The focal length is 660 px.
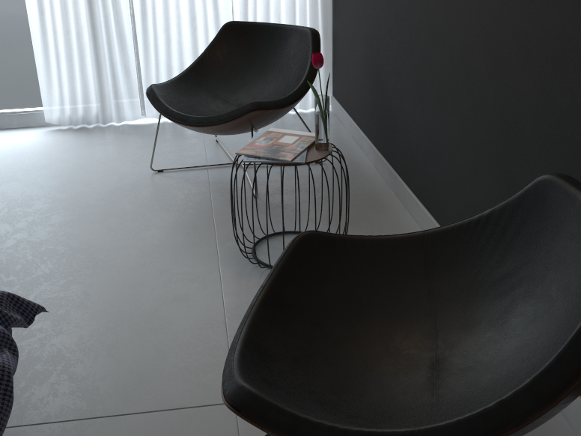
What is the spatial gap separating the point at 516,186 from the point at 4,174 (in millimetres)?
2630

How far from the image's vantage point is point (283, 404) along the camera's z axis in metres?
1.22

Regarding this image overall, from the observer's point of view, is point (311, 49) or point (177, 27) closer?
point (311, 49)

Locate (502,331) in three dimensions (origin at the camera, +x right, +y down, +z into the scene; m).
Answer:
(0.47, 0.25, 1.51)

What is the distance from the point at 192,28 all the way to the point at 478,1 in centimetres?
228

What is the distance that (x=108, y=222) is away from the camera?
289cm

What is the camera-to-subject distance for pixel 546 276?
1.49 m

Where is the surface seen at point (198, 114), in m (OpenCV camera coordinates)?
(-0.46, -0.52, 3.30)

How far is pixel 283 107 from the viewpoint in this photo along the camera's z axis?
9.89 feet

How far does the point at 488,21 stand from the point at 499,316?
0.95 meters

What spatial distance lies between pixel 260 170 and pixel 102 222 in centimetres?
89

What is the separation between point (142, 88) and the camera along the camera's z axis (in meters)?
4.08

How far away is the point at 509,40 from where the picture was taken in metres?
1.89

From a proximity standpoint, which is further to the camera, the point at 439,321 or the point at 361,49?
the point at 361,49

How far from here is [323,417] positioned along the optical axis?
4.30ft

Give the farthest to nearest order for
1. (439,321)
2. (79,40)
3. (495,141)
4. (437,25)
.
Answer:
1. (79,40)
2. (437,25)
3. (495,141)
4. (439,321)

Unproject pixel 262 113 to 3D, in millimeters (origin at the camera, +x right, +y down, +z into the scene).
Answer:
(-126, -468, 2937)

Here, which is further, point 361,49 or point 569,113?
point 361,49

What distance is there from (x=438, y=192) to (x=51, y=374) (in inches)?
60.0

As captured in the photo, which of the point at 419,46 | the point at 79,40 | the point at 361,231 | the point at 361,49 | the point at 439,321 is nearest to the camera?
the point at 439,321

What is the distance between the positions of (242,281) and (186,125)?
94 cm

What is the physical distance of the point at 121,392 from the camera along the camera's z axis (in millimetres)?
1913

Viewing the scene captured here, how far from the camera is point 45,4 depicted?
12.4 ft
